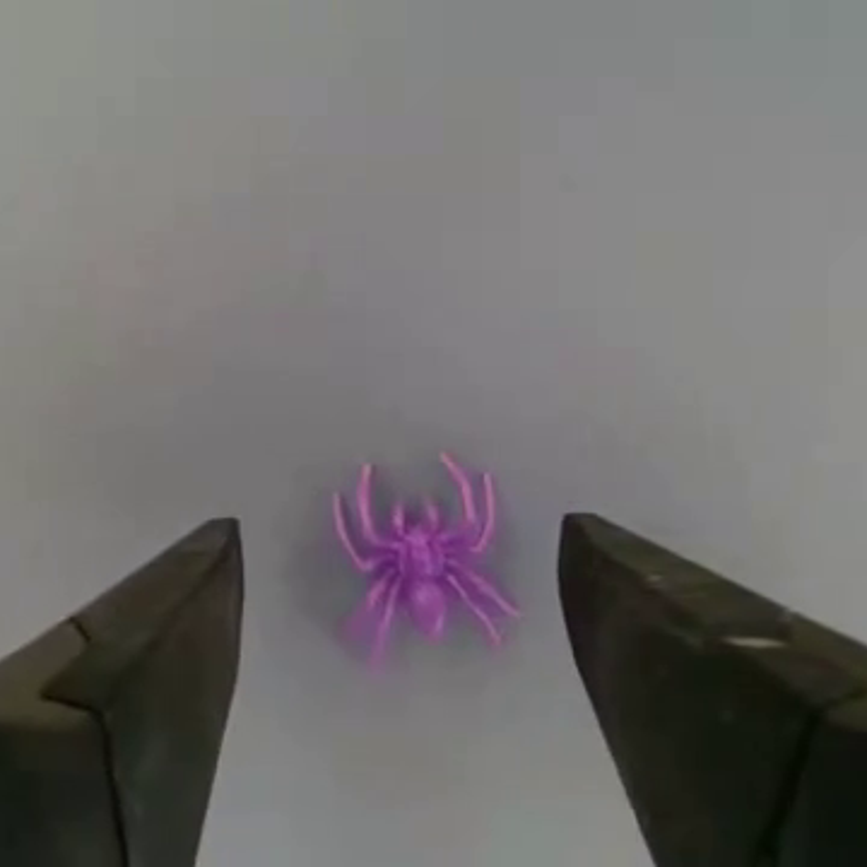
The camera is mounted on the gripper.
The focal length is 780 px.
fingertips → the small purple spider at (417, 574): 0.01 meters
